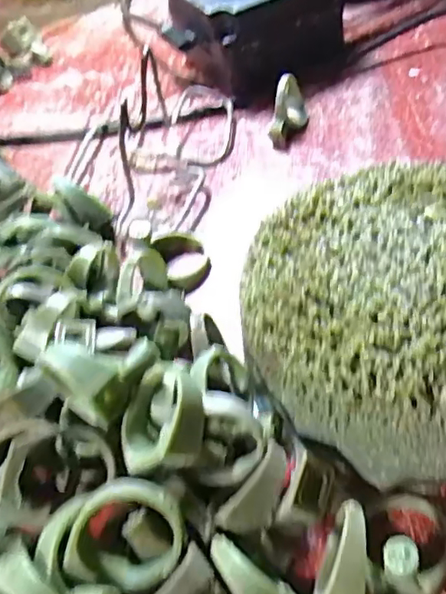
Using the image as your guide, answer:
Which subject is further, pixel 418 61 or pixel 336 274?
pixel 418 61

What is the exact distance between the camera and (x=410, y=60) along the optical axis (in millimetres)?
322

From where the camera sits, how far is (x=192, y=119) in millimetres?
328

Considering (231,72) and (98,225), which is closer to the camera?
(98,225)

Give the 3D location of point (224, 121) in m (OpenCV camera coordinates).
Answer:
(0.003, -0.095, 0.315)

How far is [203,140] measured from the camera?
312mm

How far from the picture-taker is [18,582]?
0.484ft

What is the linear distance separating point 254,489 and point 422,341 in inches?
2.35

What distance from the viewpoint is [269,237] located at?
0.190 metres

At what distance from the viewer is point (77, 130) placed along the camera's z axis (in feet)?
1.128

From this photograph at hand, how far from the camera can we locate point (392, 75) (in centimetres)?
31.6

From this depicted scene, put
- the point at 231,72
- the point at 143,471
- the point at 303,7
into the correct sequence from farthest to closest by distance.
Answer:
the point at 231,72
the point at 303,7
the point at 143,471

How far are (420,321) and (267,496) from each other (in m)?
0.062

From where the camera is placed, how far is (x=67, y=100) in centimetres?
37.2

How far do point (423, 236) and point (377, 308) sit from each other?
3.1 centimetres

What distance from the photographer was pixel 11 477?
160 millimetres

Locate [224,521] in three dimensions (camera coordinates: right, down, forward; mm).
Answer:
(2, 58, 154)

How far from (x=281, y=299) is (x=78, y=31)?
1.162 ft

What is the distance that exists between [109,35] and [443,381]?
0.373 m

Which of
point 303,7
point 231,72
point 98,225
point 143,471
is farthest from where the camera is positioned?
point 231,72

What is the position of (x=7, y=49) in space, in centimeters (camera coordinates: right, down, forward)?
(-13.2, -15.9, 40.1)

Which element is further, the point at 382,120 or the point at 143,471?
the point at 382,120

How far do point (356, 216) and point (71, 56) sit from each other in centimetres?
29.8
